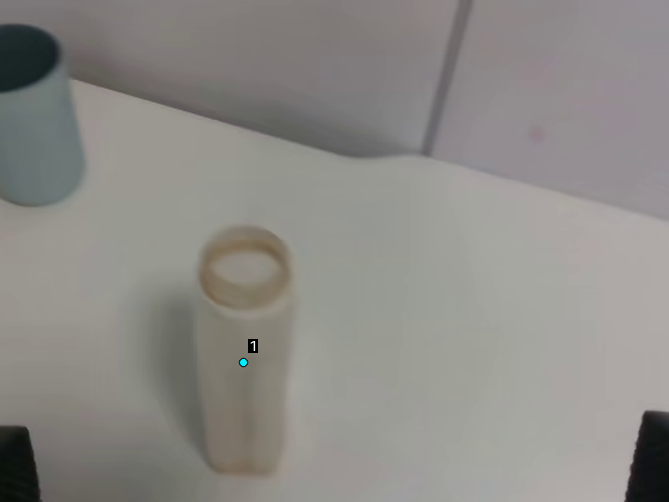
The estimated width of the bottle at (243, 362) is 41 mm.
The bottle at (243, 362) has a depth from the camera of 307 mm.
